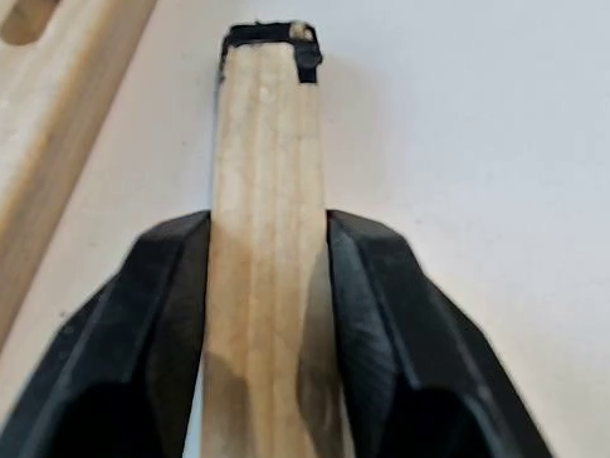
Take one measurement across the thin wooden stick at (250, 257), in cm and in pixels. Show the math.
Actual span: about 2.7 cm
Opposite edges: (209, 257), (327, 257)
Span in the image = 327 - 209 = 118 px
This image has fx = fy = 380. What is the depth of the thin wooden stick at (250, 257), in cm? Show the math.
Depth = focal length * actual span / span in the image = 380 * 2.7 / 118 = 8.7 cm
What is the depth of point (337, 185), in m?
0.106
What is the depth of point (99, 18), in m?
0.109
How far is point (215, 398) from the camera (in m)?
0.075
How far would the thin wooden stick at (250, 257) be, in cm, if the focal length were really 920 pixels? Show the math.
Depth = focal length * actual span / span in the image = 920 * 2.7 / 118 = 21.1 cm
